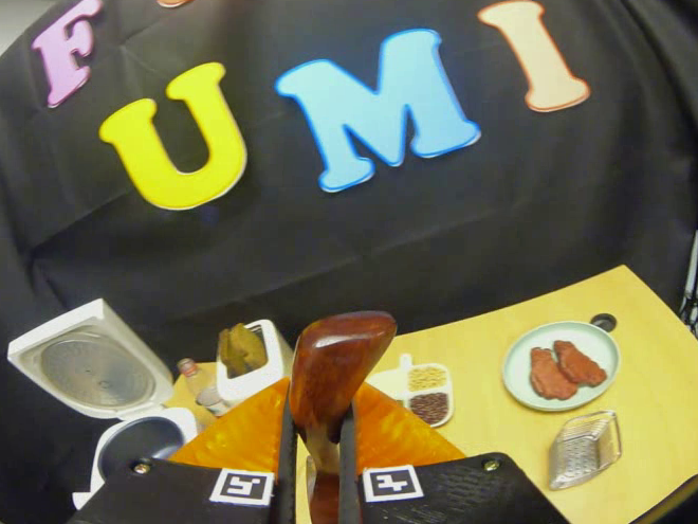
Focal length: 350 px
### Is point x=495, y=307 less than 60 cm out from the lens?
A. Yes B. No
B

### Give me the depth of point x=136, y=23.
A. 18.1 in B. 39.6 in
A

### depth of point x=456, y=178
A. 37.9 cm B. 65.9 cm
B

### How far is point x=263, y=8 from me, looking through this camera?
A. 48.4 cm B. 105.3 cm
A

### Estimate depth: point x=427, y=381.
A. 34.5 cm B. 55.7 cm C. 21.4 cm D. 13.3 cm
B

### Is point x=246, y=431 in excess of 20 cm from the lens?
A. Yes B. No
B

